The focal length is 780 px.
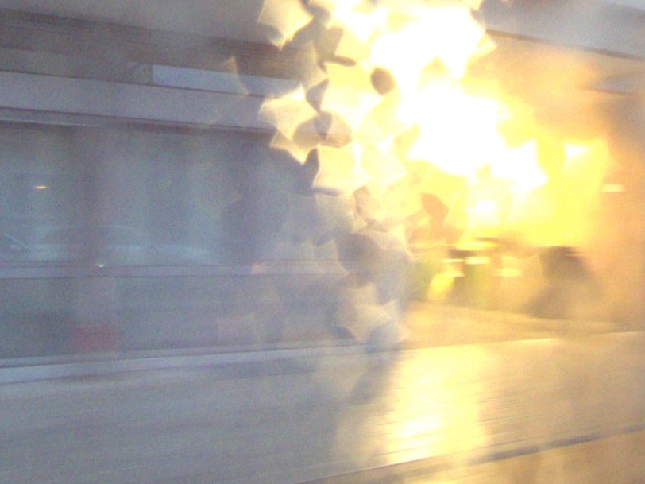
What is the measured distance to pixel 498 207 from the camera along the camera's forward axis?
43.5 ft

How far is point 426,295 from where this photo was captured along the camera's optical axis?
13.9m

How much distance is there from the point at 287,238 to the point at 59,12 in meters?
3.17

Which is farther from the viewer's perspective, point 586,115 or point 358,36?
point 586,115

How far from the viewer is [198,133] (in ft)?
26.0

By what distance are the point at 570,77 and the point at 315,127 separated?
12.2 feet

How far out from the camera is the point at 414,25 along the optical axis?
7318 millimetres

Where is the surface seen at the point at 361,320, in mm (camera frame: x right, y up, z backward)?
(421, -819, -8580)

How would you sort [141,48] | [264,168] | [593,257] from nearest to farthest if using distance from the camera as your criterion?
[141,48] → [264,168] → [593,257]

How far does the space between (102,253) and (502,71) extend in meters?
5.33

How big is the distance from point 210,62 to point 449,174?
24.1 ft

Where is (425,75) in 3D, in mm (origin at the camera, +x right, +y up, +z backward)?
(1324, 2064, -9955)

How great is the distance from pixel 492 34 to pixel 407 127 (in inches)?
57.4

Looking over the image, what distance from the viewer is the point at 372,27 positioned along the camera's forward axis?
24.6 ft

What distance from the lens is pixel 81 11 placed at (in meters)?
6.89

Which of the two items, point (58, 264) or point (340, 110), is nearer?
point (58, 264)

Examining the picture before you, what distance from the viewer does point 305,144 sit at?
8.40m

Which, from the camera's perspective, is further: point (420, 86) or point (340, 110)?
point (420, 86)

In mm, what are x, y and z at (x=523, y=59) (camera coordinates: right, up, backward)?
(2267, 1981, -8733)

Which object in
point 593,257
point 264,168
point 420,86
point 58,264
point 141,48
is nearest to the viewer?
point 58,264

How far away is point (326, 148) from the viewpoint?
338 inches

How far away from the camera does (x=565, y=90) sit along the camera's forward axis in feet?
35.9

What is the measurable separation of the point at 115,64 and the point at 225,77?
3.69 feet
